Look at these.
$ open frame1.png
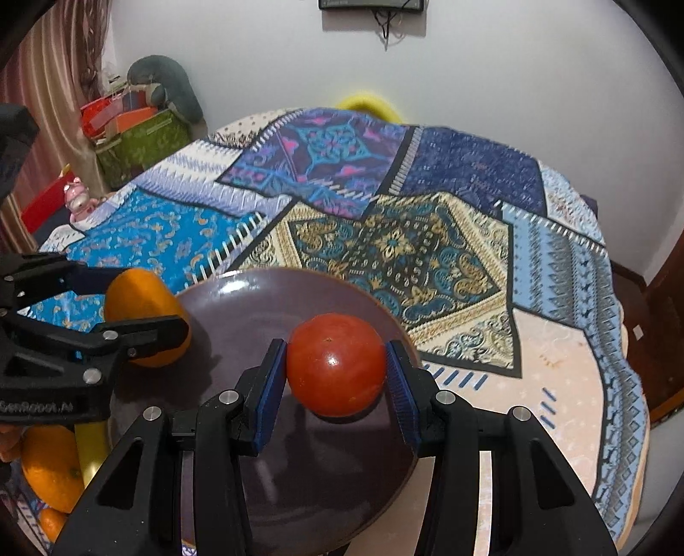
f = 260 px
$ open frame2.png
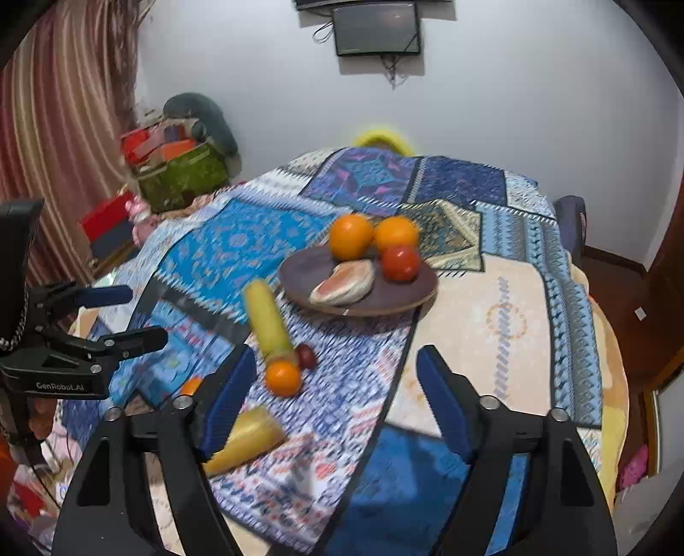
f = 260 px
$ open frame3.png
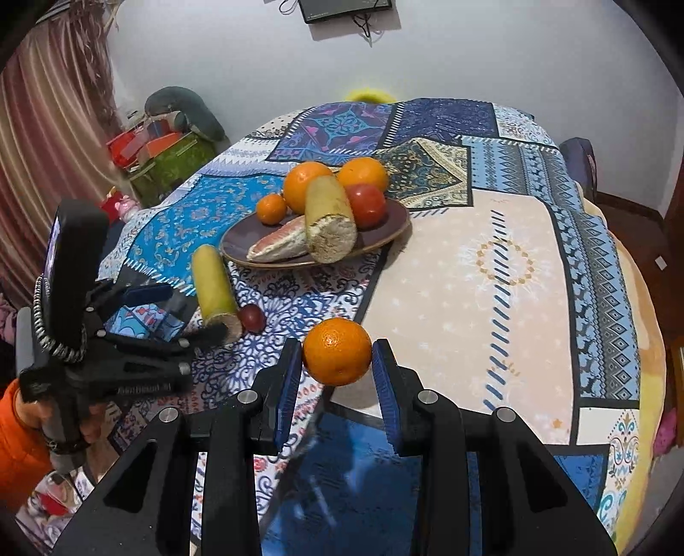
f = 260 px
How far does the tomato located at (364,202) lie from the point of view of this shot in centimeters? 24.3
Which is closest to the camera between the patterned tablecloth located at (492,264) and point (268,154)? patterned tablecloth located at (492,264)
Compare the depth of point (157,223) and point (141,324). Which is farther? point (157,223)
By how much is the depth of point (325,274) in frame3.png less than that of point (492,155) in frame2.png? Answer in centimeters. 80.4
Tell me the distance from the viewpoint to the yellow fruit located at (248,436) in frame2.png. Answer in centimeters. 17.2
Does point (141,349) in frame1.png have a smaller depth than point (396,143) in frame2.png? Yep.
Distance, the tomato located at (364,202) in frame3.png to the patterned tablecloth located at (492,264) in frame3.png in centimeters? 13.0
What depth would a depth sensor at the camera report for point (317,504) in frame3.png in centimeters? 11.2
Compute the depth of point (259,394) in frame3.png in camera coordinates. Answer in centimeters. 7.6
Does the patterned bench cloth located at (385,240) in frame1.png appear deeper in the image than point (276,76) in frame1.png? Nope.
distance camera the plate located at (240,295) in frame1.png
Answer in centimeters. 18.3
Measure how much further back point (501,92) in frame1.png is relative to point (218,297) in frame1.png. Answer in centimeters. 49.3
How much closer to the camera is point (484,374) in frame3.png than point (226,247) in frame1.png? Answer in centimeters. 7.5
